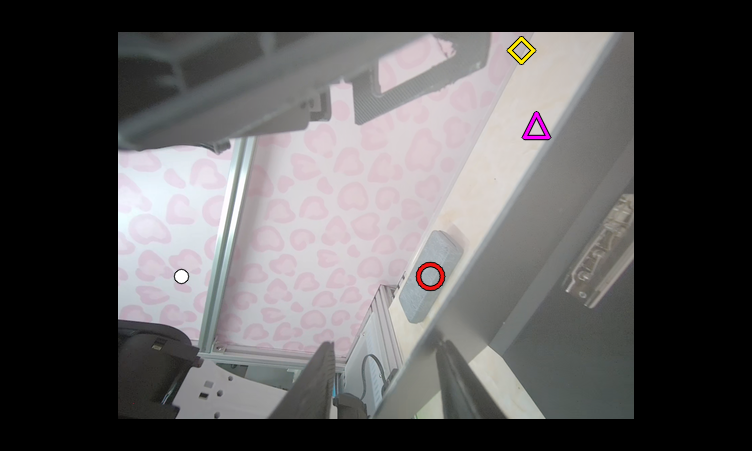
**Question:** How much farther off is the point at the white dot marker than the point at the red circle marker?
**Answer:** 15.3 centimetres

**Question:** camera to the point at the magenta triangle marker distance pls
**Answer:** 30.7 centimetres

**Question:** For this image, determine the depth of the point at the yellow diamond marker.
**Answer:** 44.0 centimetres

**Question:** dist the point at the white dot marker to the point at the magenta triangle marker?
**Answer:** 75.1 centimetres

